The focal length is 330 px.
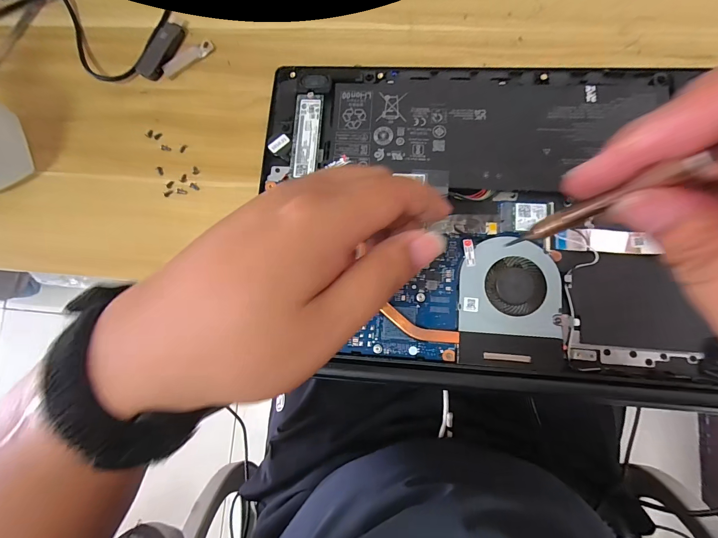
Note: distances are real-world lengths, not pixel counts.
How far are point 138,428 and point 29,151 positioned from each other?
31.3 cm

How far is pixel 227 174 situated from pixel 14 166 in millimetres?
174

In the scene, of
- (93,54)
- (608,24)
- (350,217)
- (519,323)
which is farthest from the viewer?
(93,54)

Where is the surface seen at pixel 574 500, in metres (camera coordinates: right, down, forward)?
(0.185, 0.198, 0.282)

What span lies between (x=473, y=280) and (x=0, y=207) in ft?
1.346

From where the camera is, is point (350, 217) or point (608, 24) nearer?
point (350, 217)

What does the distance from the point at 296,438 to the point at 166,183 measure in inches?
11.30

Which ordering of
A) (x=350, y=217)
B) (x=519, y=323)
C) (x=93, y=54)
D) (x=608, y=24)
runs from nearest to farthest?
(x=350, y=217) < (x=519, y=323) < (x=608, y=24) < (x=93, y=54)

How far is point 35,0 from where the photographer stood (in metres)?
0.303

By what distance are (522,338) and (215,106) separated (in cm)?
30.9

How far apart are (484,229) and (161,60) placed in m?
0.306

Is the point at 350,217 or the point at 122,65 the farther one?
the point at 122,65

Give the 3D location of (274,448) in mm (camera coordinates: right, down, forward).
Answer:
(-92, 197, 361)

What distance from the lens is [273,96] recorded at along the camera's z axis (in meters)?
0.273

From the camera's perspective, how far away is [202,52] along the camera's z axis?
0.287 m

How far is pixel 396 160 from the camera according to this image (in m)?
0.255

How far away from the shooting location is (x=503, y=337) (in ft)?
0.765

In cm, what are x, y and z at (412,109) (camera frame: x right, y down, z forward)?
(4.2, -12.5, 25.9)

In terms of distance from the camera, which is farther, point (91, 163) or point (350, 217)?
point (91, 163)

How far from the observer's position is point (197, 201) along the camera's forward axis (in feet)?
0.891

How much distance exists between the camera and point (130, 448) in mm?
117

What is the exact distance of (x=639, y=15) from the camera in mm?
263

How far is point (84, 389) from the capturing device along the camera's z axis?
0.109 meters
